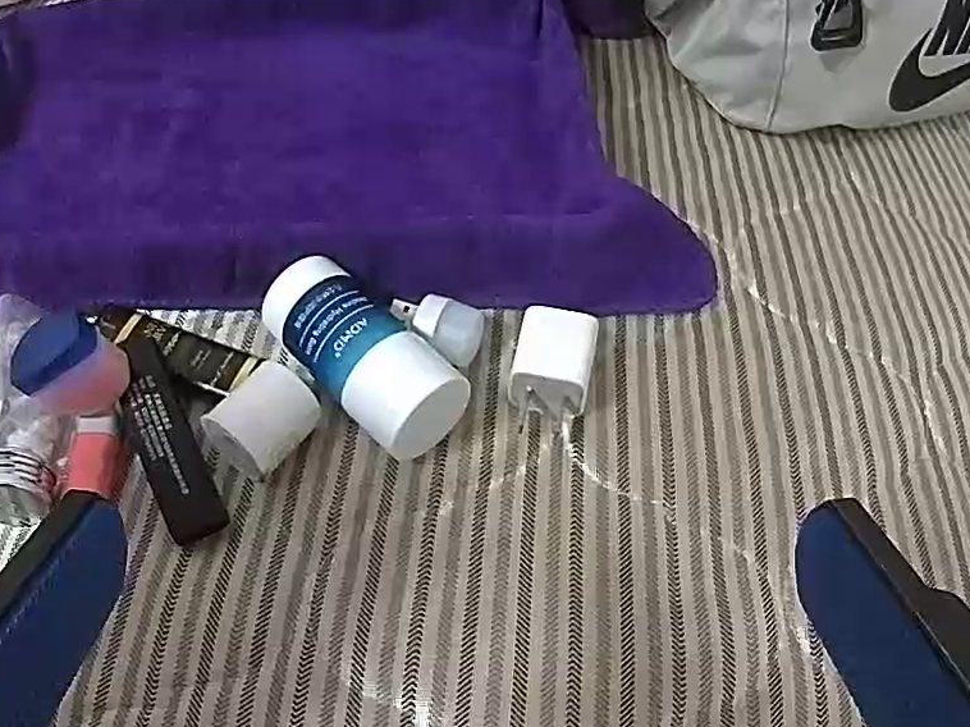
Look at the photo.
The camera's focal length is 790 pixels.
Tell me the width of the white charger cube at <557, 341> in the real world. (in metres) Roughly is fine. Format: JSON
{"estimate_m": 0.03}
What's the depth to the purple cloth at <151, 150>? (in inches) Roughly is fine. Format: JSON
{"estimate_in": 15}
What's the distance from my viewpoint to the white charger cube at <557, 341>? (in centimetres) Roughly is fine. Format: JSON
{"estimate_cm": 27}
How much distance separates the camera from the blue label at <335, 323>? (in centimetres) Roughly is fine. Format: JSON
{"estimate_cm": 26}
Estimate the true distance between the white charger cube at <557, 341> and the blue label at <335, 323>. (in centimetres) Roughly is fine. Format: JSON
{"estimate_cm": 8}
